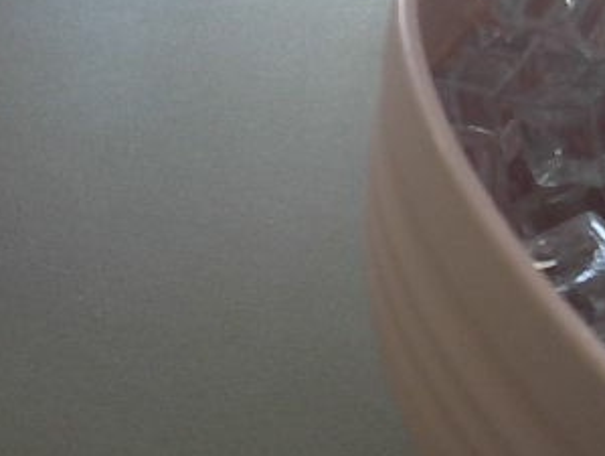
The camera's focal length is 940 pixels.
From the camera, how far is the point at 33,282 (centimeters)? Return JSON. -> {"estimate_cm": 28.5}
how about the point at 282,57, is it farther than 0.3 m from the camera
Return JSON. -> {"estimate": true}
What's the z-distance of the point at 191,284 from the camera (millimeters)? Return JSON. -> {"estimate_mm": 284}
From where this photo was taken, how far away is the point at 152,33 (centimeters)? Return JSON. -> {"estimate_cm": 37.4}
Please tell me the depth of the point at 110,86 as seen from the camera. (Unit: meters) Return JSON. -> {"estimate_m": 0.350}
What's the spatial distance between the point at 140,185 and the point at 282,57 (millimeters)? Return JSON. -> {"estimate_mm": 84}
